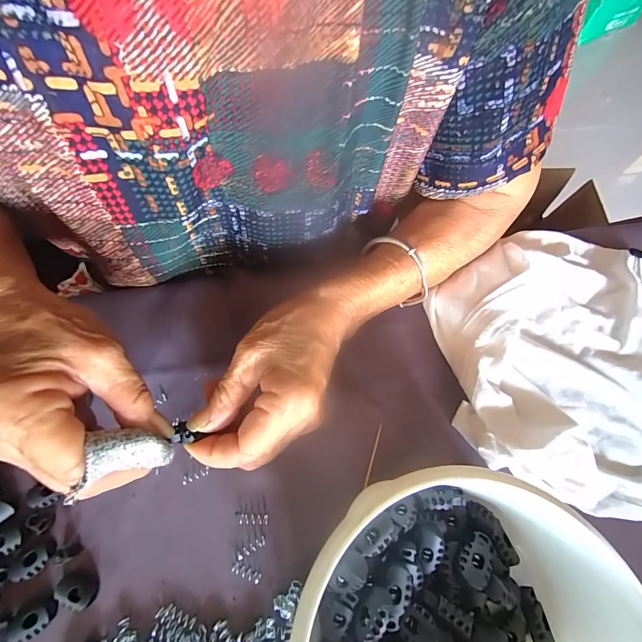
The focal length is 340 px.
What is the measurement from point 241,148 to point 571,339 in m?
0.259

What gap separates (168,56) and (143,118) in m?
0.031

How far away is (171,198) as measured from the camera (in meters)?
0.204

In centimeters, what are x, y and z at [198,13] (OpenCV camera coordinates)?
(-4.9, -12.2, 13.6)

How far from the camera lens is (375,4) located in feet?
0.511

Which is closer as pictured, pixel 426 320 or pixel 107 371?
pixel 107 371

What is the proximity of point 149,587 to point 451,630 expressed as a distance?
6.91 inches

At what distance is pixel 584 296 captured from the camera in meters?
0.264

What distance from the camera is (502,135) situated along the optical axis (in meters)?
0.215

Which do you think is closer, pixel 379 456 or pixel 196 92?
pixel 196 92

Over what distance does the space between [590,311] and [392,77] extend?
21.7 centimetres

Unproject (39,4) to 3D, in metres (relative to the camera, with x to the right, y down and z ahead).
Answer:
(-0.106, -0.119, 0.128)

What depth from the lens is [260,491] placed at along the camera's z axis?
23.1cm

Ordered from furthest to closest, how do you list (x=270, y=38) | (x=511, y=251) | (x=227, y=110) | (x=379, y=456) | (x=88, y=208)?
(x=511, y=251)
(x=379, y=456)
(x=88, y=208)
(x=227, y=110)
(x=270, y=38)

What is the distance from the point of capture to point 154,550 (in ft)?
0.706

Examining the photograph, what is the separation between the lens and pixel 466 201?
25.8 centimetres

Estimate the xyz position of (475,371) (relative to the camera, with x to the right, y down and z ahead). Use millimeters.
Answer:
(107, 35, 237)

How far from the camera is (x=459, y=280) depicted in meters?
0.277

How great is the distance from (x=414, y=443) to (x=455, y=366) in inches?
2.56

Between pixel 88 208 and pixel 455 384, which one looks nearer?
pixel 88 208

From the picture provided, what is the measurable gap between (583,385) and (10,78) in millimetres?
365

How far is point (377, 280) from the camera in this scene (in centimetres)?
23.1

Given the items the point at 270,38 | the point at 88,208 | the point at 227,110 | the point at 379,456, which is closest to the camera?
the point at 270,38
